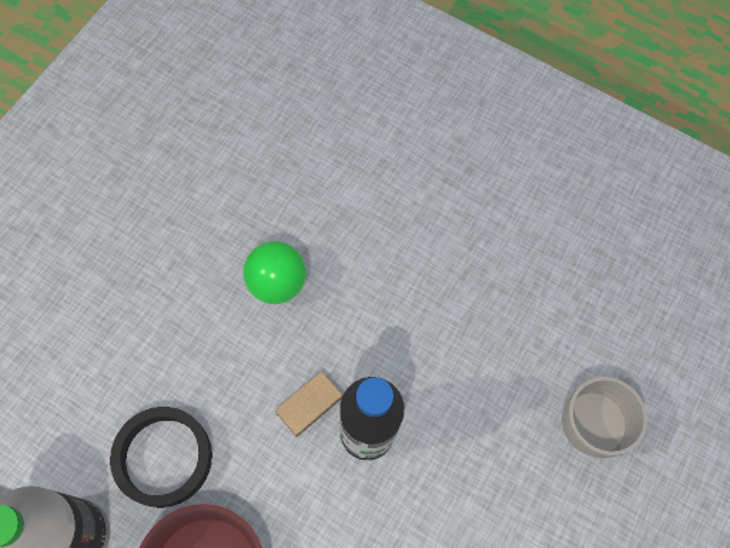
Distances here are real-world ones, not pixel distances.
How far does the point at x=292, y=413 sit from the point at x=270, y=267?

around 0.15 m

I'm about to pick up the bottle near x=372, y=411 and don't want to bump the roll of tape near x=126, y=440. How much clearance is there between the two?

around 0.13 m

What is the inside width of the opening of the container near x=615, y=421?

around 0.07 m

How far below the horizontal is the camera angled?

around 69°

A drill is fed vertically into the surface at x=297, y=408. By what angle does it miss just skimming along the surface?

around 90°

